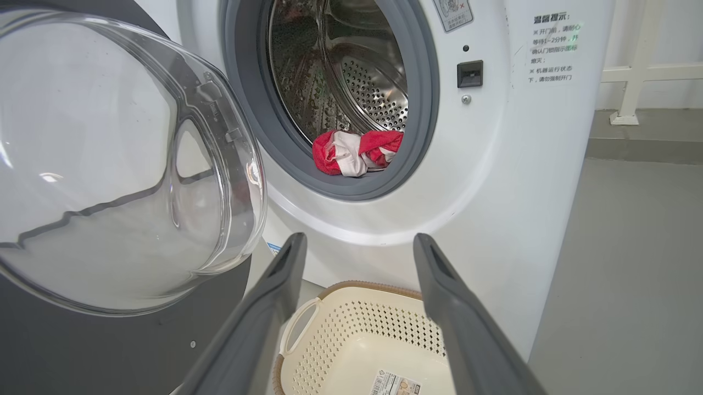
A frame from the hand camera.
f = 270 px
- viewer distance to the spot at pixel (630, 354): 425 mm
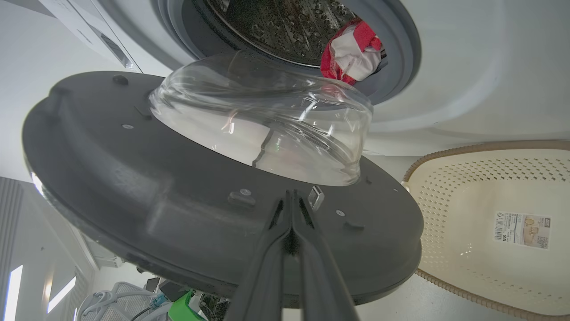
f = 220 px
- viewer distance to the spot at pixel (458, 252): 405 mm
